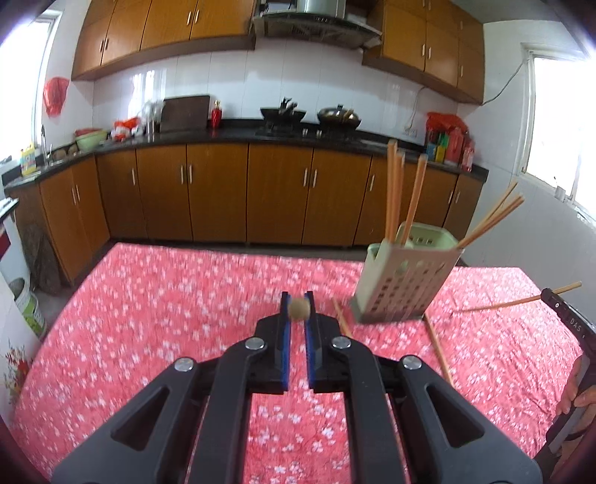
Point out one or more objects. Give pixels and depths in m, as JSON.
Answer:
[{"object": "perforated beige utensil holder", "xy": [403, 286], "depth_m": 0.283}, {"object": "red floral tablecloth", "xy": [167, 316], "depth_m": 0.280}, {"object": "bamboo chopstick", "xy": [300, 308], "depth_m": 0.115}]

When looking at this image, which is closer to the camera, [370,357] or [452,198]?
[370,357]

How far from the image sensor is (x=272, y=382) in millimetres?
64

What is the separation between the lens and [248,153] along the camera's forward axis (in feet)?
4.021

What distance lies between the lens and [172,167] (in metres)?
1.194

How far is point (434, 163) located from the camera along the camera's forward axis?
135.6cm

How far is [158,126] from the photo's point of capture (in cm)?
145.5

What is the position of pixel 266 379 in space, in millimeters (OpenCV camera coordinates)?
(-10, 44, 64)

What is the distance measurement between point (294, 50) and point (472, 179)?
1.774 m

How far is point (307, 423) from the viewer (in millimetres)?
185

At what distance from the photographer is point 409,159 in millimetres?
1333

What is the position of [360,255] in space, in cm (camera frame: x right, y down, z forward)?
(46.4, 8.9, 164.7)

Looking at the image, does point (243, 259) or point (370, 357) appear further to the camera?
point (243, 259)

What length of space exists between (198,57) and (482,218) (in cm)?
273.3

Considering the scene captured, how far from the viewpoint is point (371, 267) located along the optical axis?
11.43 inches

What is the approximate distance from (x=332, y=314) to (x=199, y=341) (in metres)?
0.196

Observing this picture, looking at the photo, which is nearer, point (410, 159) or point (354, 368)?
point (354, 368)

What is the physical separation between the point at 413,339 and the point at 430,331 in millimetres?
40
